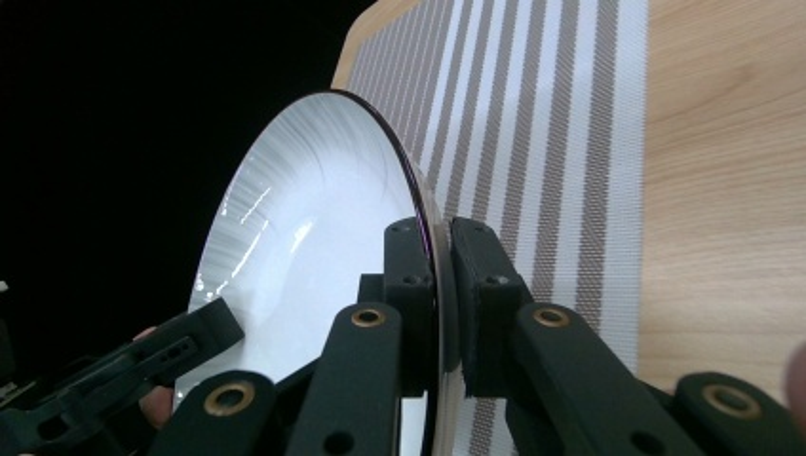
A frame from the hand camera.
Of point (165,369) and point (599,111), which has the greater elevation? Point (165,369)
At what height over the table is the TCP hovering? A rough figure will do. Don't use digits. Ten centimetres
